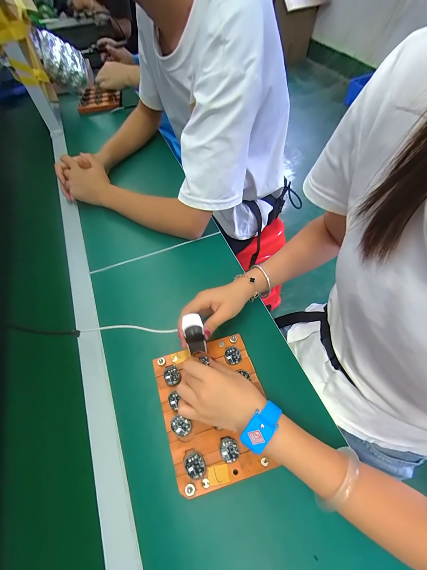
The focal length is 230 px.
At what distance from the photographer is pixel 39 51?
0.788 metres

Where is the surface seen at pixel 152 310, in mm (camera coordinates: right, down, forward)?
(-120, 56, 446)

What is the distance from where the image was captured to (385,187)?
20.6 centimetres

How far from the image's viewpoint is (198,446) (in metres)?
0.291

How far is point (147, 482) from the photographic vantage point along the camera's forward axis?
0.963 ft

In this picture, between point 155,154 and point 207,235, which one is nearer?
point 207,235

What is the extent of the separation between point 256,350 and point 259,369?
3.1 cm

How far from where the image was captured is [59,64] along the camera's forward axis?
2.657ft

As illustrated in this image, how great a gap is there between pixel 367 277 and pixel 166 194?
705 mm

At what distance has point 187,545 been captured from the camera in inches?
9.94

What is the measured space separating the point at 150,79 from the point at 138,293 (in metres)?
0.573

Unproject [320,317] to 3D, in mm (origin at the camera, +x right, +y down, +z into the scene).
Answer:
(190, 64, 423)

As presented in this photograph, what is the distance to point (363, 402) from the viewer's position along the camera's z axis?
1.043 ft

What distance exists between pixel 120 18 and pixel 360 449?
2.055 metres

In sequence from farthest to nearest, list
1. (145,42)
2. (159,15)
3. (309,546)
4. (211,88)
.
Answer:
(145,42)
(159,15)
(211,88)
(309,546)

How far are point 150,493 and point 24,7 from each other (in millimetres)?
1138

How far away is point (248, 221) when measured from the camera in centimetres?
70.6

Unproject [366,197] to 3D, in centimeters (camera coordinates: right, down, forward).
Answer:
(13.2, -7.2, 22.2)

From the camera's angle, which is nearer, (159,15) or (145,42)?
(159,15)

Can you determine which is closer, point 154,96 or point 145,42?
point 145,42

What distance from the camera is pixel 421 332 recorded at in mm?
193

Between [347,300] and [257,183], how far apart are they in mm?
452

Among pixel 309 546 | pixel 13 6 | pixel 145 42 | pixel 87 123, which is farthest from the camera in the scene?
pixel 87 123
